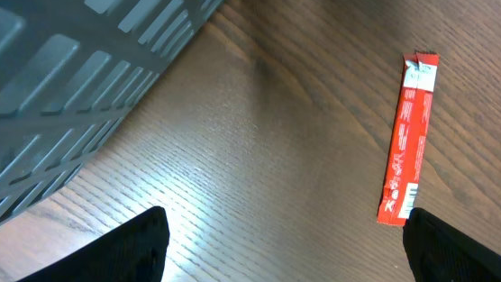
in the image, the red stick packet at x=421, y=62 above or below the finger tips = above
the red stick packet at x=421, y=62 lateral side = right
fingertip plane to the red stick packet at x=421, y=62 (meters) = 0.189
